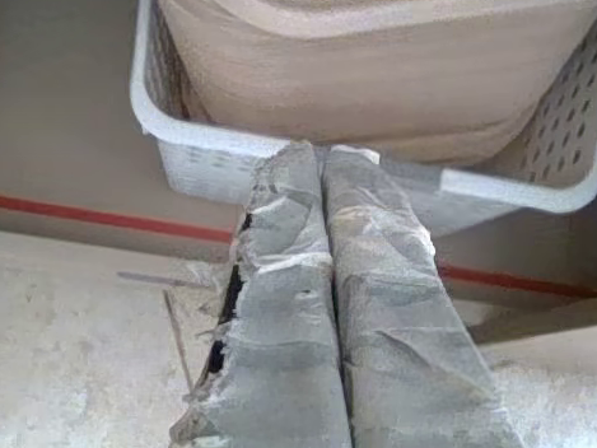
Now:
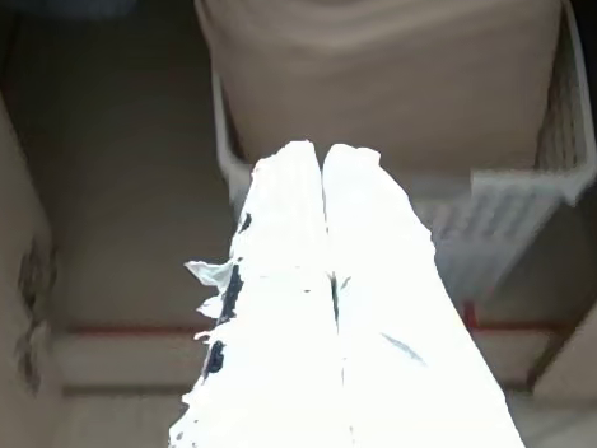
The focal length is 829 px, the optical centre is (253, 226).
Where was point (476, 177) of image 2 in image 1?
[449, 177]
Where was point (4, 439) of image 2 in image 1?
out of view
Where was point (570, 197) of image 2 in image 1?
[555, 213]
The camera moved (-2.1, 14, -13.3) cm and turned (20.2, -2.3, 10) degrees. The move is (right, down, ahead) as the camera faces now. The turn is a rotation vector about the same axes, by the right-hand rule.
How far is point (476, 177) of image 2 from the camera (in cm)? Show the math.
Same point in image 1: (449, 177)
Lens distortion: small
With the camera's turn undone = (449, 177) rotated by (-20.2, 2.3, -10) degrees = (507, 437)
Shift in y = 437 − 177 = 260 px
Pixels from centre = 437 − 226 = 211 px
Depth = (focal length × move down − pixels from centre × move ahead) ÷ shift = (829 × 14 − 211 × (-13.3)) ÷ 260 = (11606 − (-2806.3)) ÷ 260 = 14412.3 ÷ 260 = 55.4 cm
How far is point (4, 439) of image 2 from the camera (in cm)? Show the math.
Same point in image 1: out of view, so can't triangulate
Estimated depth ≈ 55.3 cm
